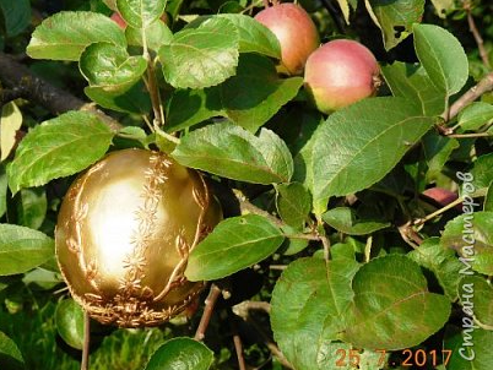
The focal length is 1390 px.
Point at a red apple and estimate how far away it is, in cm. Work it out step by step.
Position in the image: (341, 75)
Edge pixels: (309, 93), (374, 56)
Apparent size = √((374 − 309)² + (93 − 56)²) = 75 px
Real size ≈ 4.6 cm
Depth = focal length × real size ÷ apparent size = 1390 × 4.6 ÷ 75 = 85.3 cm
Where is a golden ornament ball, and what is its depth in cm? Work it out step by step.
Position in the image: (134, 237)
Edge pixels: (109, 322), (157, 152)
Apparent size = √((157 − 109)² + (322 − 152)²) = 177 px
Real size ≈ 10.3 cm
Depth = focal length × real size ÷ apparent size = 1390 × 10.3 ÷ 177 = 80.9 cm
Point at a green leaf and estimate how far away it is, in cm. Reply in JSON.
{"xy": [319, 324], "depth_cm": 77.2}
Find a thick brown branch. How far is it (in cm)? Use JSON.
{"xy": [10, 71], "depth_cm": 102.2}
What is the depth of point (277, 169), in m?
0.810
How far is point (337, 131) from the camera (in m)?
0.773
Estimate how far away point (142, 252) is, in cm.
79.3
